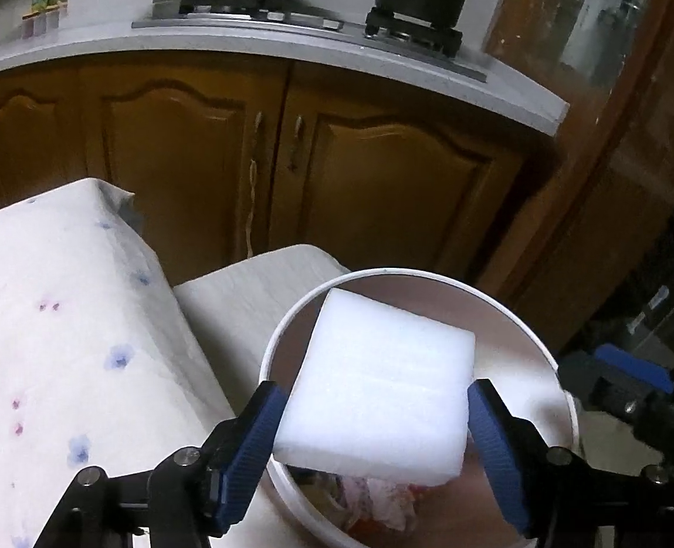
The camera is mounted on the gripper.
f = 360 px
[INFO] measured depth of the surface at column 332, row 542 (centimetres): 12.9
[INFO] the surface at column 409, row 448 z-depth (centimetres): 9.6
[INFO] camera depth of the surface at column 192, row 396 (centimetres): 18.7
